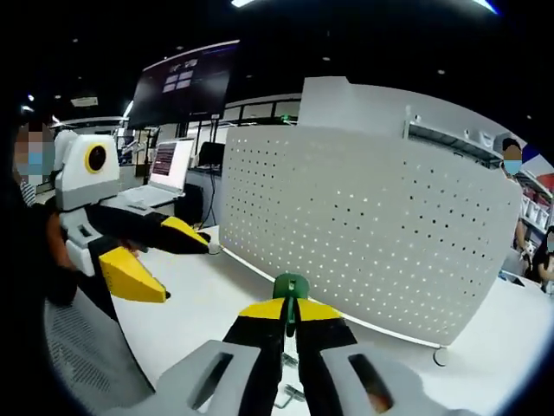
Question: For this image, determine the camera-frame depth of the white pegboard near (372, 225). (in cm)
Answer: 28.9

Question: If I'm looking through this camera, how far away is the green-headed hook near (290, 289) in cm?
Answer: 11.3

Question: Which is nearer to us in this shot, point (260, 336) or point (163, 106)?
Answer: point (260, 336)

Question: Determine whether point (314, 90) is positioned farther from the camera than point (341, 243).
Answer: yep

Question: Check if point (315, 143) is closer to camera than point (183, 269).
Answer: yep

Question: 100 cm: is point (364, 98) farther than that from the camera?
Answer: yep

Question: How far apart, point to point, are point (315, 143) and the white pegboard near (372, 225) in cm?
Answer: 18.3

